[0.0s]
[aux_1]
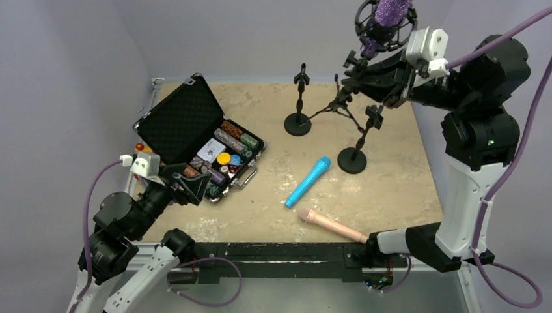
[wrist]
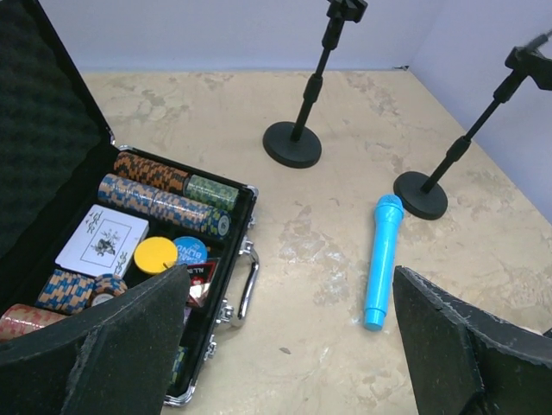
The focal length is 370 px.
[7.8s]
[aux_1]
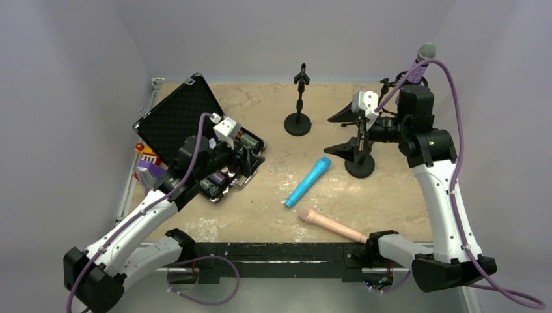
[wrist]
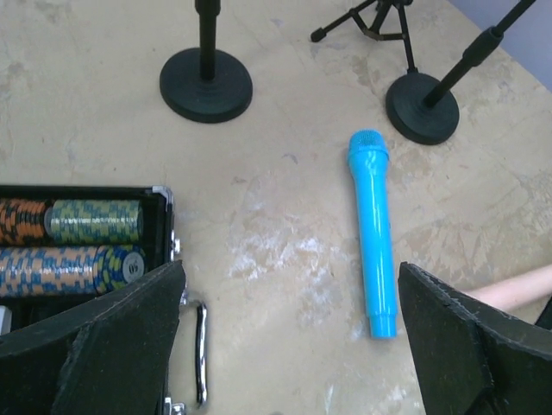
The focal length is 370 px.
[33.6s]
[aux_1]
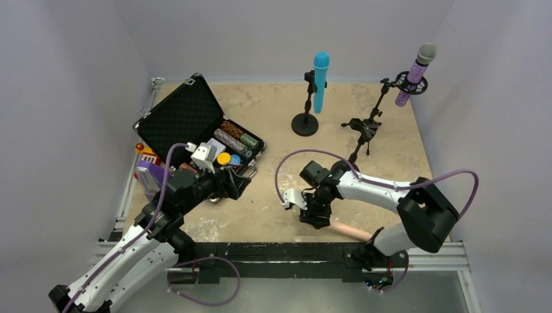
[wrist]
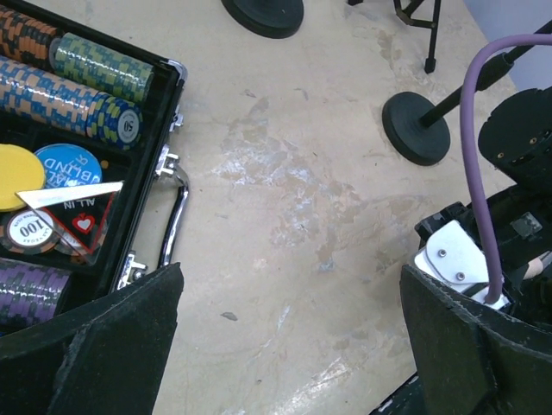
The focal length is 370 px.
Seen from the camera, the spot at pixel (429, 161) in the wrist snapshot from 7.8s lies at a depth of 18.9 inches.
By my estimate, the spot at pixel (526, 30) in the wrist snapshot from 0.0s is 29.5 inches from the camera.
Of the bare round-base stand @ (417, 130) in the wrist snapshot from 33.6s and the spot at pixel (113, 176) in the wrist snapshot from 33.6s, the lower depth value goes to the spot at pixel (113, 176) in the wrist snapshot from 33.6s.
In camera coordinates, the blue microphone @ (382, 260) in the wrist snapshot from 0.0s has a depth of 21.1 inches.
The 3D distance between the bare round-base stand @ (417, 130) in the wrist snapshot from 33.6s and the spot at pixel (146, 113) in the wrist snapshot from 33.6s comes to 13.2 inches.
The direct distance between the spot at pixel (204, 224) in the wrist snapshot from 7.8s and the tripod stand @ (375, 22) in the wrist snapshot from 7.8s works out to 15.1 inches.
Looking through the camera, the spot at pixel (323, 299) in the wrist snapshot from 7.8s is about 14.8 inches away.
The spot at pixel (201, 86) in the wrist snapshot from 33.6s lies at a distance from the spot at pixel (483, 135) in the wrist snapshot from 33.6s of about 10.9 inches.
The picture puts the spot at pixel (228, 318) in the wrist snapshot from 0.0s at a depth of 17.0 inches.
